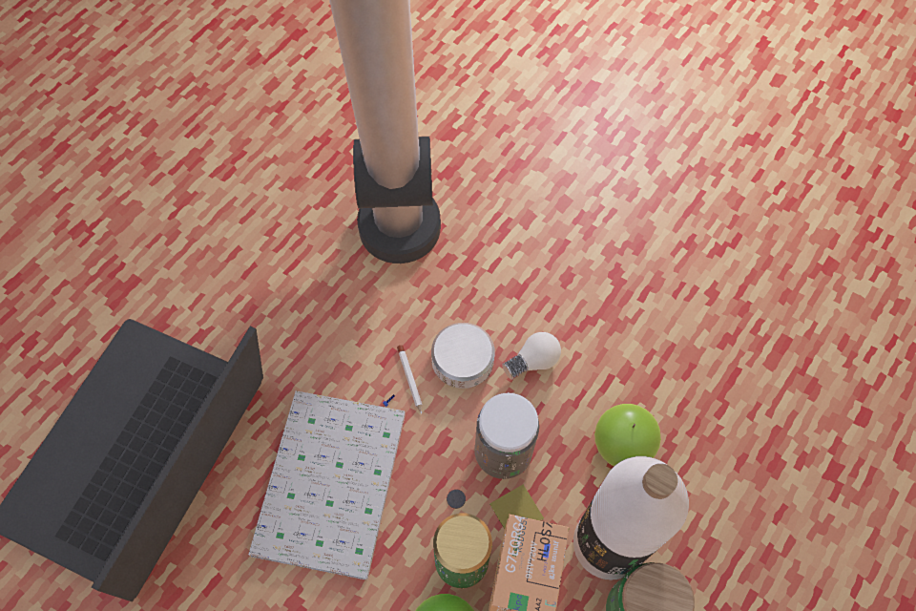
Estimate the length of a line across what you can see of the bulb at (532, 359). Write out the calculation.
Actual size ≈ 7.6 cm
Endpoints: (514, 378), (554, 338)
Apparent size = √((554 − 514)² + (378 − 338)²) = 57 px
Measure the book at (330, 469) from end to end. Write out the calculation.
Actual size ≈ 21.6 cm
Endpoints: (308, 567), (346, 400)
Apparent size = √((346 − 308)² + (567 − 400)²) = 171 px
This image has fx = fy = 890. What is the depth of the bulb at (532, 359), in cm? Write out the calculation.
Depth = focal length × actual size / apparent size = 890 × 7.6 / 57 = 118.7 cm
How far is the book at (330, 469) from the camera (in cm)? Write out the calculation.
Depth = focal length × actual size / apparent size = 890 × 21.6 / 171 = 112.4 cm
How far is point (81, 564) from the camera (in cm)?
107.7
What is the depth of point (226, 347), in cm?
121.4
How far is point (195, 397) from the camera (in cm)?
117.0
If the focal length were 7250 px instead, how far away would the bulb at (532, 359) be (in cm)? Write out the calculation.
Depth = focal length × actual size / apparent size = 7250 × 7.6 / 57 = 966.7 cm
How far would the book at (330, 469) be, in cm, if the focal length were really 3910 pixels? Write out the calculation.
Depth = focal length × actual size / apparent size = 3910 × 21.6 / 171 = 493.9 cm
